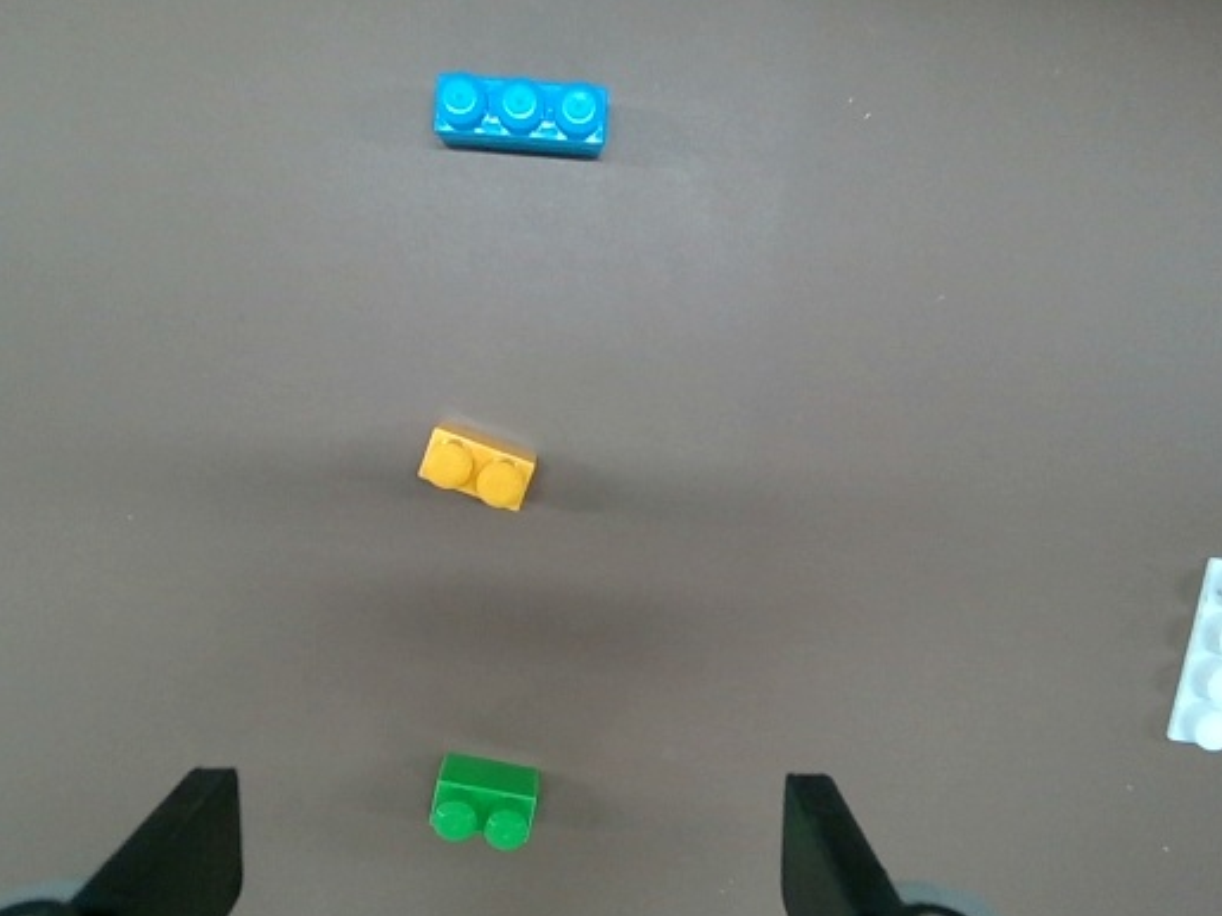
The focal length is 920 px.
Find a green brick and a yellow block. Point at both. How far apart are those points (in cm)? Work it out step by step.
Green brick: pixel (485, 796), depth ≈ 56.8 cm
Yellow block: pixel (468, 463), depth ≈ 52.7 cm
Offset in the image plane ≈ 20.7 cm
Depth offset = 56.8 − 52.7 = 4.1 cm
Total distance = √(offset in the image plane² + depth offset²) = √(20.7² + 4.1²) = 21.1 cm
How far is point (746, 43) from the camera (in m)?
0.541
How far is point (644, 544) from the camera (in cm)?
58.5
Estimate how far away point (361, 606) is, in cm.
58.6
